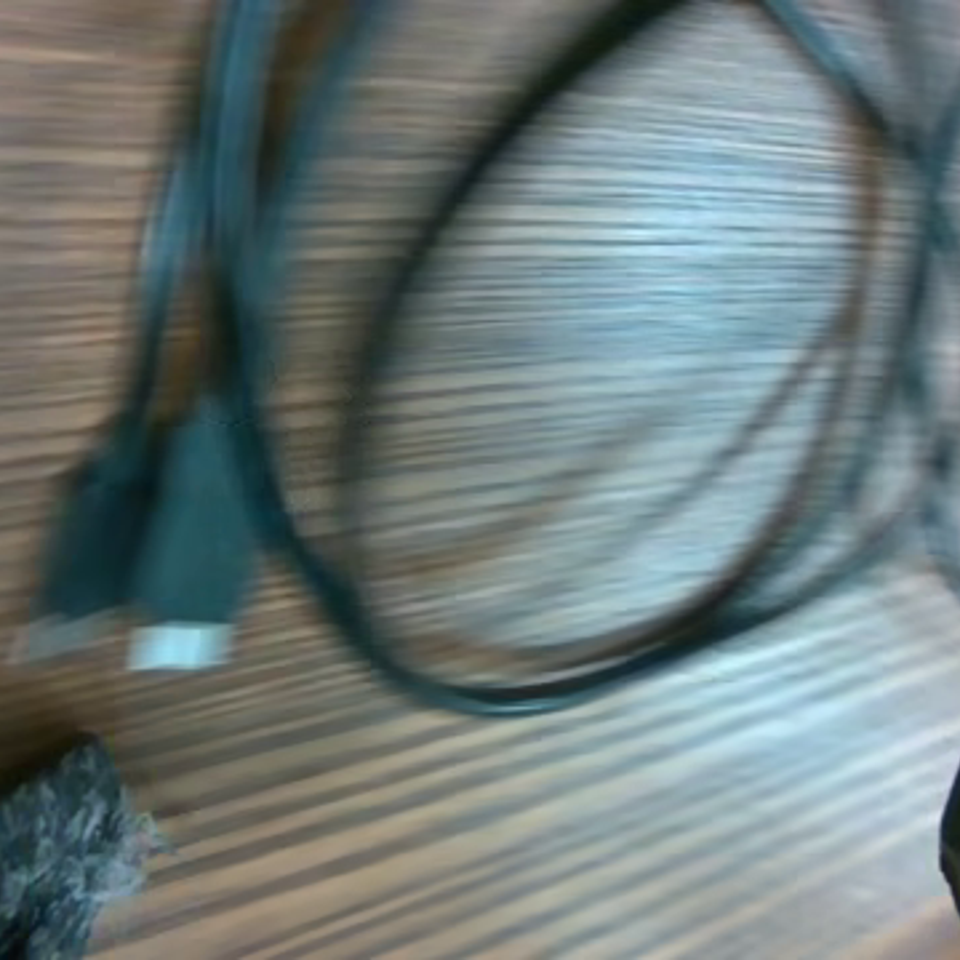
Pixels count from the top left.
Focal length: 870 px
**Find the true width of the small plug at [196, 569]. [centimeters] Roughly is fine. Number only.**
1

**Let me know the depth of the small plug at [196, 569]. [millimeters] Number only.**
98

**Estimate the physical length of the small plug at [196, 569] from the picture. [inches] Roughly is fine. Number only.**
1

